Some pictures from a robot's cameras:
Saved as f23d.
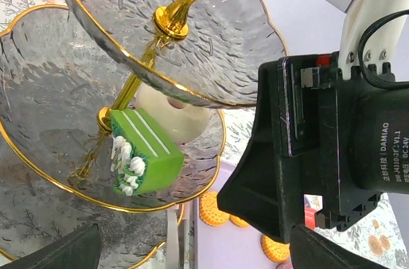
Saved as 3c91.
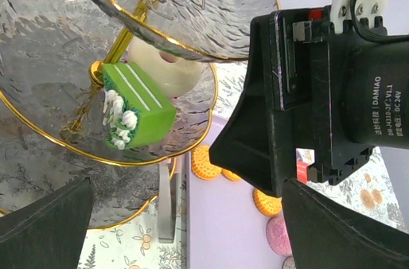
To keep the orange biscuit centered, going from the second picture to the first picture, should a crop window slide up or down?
down
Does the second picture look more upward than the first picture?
no
